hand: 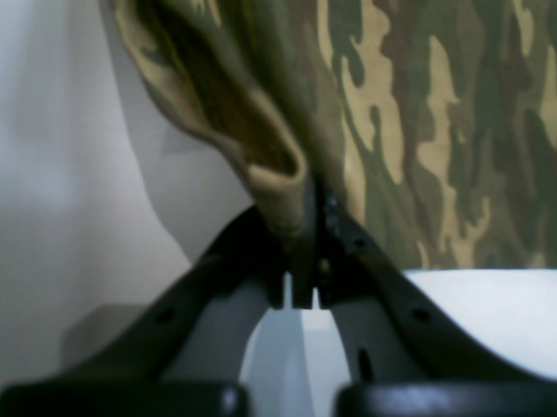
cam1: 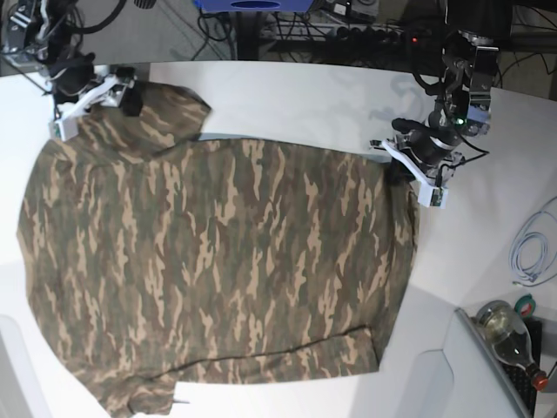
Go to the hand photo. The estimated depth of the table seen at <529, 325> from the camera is 154 millimeters.
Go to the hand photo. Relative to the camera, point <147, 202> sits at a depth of 132 millimeters.
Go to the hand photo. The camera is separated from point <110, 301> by 128 millimeters.
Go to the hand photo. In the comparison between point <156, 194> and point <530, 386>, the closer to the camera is point <530, 386>.
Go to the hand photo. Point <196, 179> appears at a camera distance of 134 millimeters.
